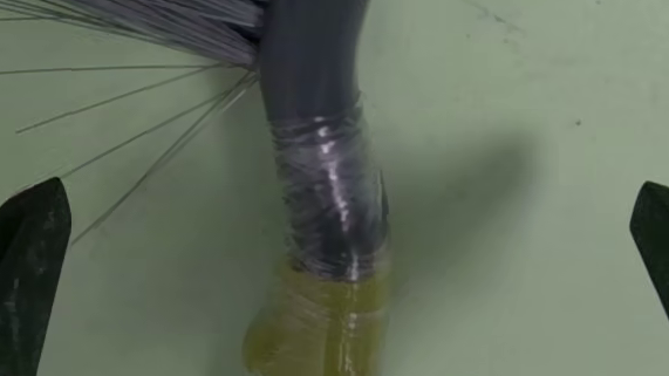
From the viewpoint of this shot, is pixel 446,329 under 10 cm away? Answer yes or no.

No.

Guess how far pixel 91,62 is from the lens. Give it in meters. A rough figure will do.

0.16 m.

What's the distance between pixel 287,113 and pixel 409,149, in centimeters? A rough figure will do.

4 cm.

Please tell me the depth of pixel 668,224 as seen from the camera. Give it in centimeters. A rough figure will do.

12 cm.

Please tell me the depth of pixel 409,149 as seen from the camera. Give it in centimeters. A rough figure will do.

16 cm.

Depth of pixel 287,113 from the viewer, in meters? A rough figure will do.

0.12 m.

